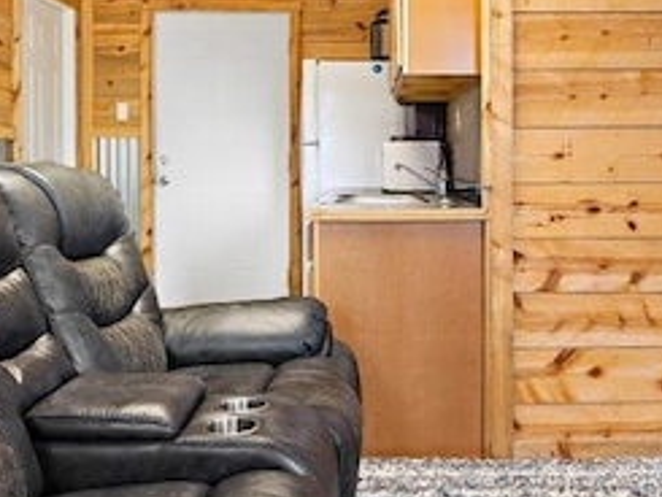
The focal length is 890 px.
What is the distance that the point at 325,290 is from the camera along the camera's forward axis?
3.23m

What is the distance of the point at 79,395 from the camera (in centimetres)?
189

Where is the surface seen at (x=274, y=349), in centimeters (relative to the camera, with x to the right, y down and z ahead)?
(-17, 30, 277)

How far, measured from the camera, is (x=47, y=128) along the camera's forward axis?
5699mm

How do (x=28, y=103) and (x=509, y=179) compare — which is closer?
(x=509, y=179)

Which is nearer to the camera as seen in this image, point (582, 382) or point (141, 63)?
point (582, 382)

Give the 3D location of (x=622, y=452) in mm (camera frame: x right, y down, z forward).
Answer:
(1061, 729, 3251)

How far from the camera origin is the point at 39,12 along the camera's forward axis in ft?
17.9

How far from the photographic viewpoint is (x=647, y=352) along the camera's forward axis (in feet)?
10.6

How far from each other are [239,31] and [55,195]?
376 cm

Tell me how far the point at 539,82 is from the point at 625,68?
0.32 m

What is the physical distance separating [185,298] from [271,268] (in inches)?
24.2

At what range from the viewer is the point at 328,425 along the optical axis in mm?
2079

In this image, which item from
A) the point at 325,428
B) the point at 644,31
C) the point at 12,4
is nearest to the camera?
the point at 325,428

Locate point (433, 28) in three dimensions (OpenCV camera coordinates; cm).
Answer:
(39, -83, 325)

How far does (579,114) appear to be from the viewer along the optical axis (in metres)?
3.16

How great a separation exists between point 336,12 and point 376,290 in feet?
10.7

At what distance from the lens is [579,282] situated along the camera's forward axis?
3.22 m

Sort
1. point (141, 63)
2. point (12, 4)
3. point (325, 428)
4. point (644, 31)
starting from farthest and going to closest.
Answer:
point (141, 63)
point (12, 4)
point (644, 31)
point (325, 428)

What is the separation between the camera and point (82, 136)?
6094mm

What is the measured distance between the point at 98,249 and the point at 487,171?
4.54 feet

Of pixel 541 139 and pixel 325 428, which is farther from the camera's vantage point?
pixel 541 139

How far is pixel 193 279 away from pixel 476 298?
10.8ft
